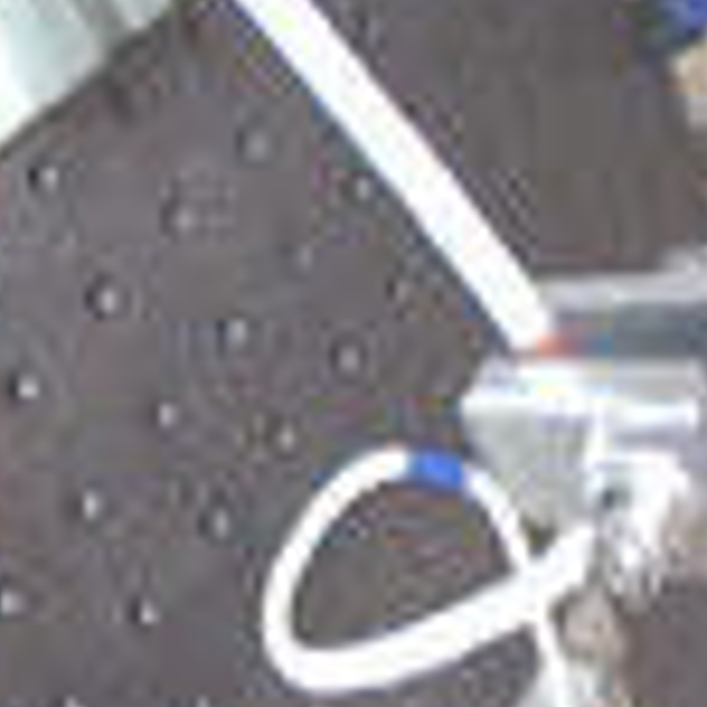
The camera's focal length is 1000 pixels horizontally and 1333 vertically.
closer: the spot at 504,230 or the spot at 61,428: the spot at 61,428
true distance the spot at 504,230 to the spot at 61,428: 15 centimeters
range offset the spot at 504,89 behind the spot at 221,108: 6 centimeters
the spot at 164,259 z distance from camera: 23 centimeters
measured depth of the spot at 702,4: 34 centimeters
line length the spot at 504,89 to the spot at 164,259: 13 centimeters
the spot at 315,306 camera range: 26 centimeters
